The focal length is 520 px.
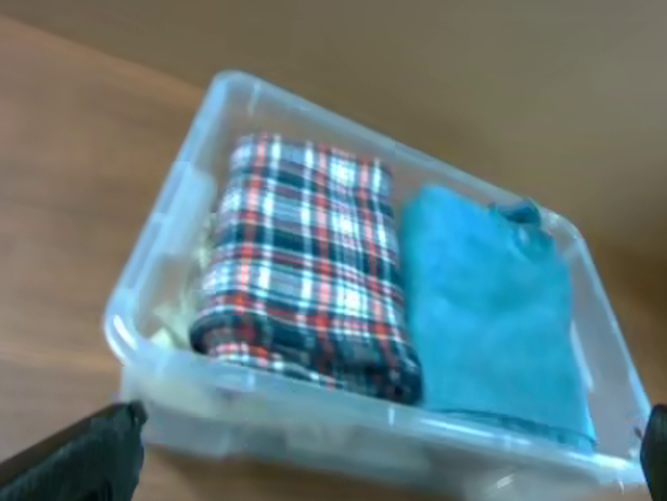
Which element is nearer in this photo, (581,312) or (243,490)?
(243,490)

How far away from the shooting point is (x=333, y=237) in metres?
0.384

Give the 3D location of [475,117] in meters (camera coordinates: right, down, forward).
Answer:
(0.186, -0.174, 0.660)

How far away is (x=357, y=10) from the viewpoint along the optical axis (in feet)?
1.834

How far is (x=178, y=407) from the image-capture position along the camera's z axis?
0.322 m

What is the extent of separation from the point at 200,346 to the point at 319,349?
6.8 centimetres

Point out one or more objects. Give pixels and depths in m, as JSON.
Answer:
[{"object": "plaid garment", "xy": [309, 261], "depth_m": 0.352}, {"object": "container", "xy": [146, 284], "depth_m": 0.290}, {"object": "blue garment", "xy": [491, 317], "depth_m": 0.402}]

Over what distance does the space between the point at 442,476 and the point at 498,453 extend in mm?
101

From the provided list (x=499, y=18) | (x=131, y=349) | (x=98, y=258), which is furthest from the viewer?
(x=499, y=18)

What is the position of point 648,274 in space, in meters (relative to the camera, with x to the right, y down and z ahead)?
(0.547, 0.042, 0.840)

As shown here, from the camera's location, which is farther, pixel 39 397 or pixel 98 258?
pixel 98 258

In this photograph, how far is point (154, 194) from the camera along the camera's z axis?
19.89 inches

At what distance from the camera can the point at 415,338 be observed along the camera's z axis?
14.34 inches

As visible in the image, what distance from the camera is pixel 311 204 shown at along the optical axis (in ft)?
1.324

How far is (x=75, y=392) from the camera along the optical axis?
14.33 inches

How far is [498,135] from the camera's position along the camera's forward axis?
0.681 m

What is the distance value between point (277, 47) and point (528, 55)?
11.57 inches

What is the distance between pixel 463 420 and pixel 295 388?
10.5 centimetres
